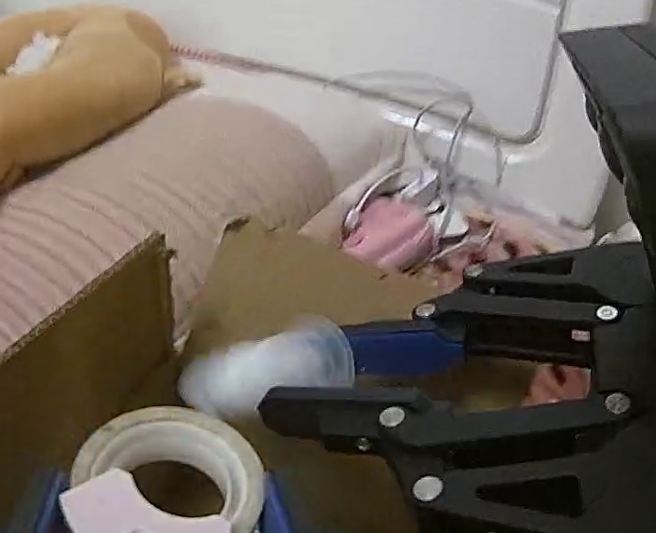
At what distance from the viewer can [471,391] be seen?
21.3 cm

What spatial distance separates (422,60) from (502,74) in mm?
87

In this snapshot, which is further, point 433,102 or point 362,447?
point 433,102

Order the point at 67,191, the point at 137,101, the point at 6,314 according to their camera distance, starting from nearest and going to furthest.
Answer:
the point at 6,314 < the point at 67,191 < the point at 137,101

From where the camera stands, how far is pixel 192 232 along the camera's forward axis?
380 mm

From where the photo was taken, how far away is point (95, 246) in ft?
1.164

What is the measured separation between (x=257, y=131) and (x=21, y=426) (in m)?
0.336

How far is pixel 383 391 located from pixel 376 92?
1.683 ft

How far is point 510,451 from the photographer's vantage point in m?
0.134

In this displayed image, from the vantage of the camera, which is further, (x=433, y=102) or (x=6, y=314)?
(x=433, y=102)

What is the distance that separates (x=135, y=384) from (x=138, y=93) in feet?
1.165

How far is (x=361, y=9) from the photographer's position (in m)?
0.586

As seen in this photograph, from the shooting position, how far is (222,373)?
0.187 meters

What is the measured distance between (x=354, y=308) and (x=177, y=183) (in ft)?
0.725

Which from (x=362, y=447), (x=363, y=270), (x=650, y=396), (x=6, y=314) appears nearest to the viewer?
(x=650, y=396)

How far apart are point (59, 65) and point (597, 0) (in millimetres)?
524

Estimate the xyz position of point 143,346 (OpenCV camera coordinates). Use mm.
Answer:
(-75, 33, 226)

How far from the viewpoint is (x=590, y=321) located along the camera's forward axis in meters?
0.163

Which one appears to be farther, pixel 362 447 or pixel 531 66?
pixel 531 66

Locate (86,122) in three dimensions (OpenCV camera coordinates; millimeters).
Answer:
(-201, -129, 453)

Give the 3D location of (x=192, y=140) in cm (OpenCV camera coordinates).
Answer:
(-10.4, -10.2, 44.1)

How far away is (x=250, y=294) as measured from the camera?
0.801 feet

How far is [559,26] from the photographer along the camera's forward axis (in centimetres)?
51.0
